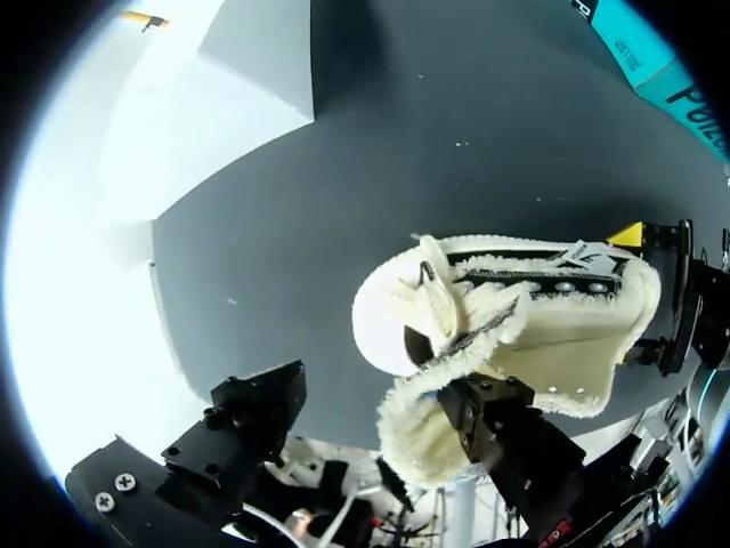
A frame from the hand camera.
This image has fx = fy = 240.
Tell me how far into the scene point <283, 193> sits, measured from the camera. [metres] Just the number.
0.209

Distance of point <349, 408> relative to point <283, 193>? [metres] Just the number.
0.232

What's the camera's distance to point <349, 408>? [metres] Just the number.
0.238

